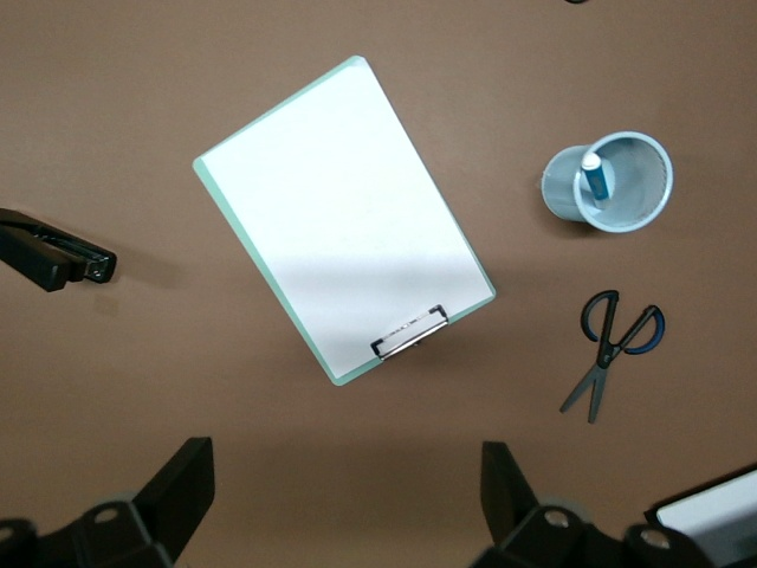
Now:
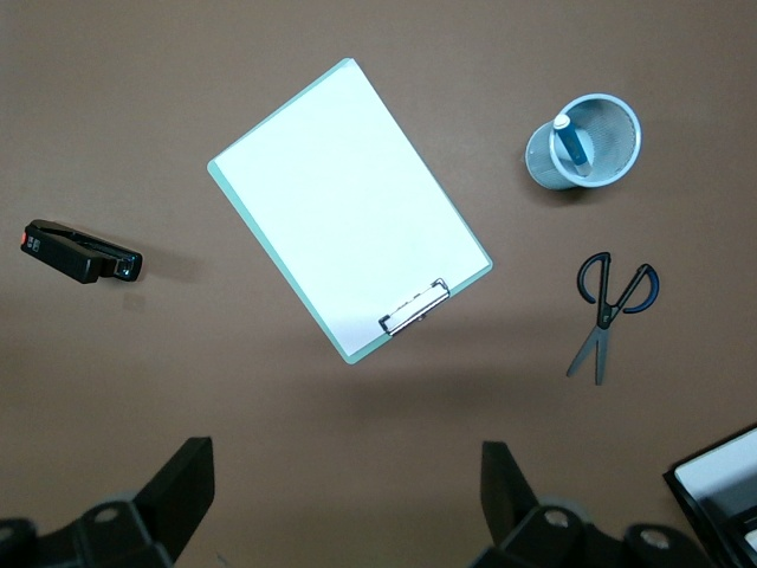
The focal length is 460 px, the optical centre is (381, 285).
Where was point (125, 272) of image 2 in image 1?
[97, 274]
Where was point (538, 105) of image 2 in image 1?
[561, 128]
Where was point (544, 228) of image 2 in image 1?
[553, 260]
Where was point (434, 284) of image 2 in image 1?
[433, 310]
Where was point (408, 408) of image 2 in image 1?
[395, 434]
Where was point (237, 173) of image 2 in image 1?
[225, 174]
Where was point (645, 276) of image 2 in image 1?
[651, 318]
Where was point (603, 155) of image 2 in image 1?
[626, 190]
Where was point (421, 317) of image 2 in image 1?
[416, 343]
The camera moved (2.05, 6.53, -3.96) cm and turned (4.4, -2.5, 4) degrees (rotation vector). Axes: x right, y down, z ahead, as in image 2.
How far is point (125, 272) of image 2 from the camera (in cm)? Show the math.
Same point in image 1: (97, 274)
Lens distortion: small
Corrected for the turn = (97, 274) rotated by (-4.4, 2.5, -4) degrees = (124, 328)
Shift in y = 328 − 272 = 56 px
Pixels from centre = 328 − 285 = 43 px
Depth = (focal length × move down − pixels from centre × move ahead) ÷ shift = (460 × 6.53 − 43 × (-3.96)) ÷ 56 = (3003.8 − (-170.28)) ÷ 56 = 3174.08 ÷ 56 = 56.7 cm
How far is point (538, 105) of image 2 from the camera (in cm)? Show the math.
Same point in image 1: (561, 128)
Lens distortion: small
Corrected for the turn = (561, 128) rotated by (-4.4, 2.5, -4) degrees = (570, 151)
Shift in y = 151 − 105 = 46 px
Pixels from centre = 151 − 285 = -134 px
Depth = (focal length × move down − pixels from centre × move ahead) ÷ shift = (460 × 6.53 − (-134) × (-3.96)) ÷ 46 = (3003.8 − 530.64) ÷ 46 = 2473.16 ÷ 46 = 53.8 cm
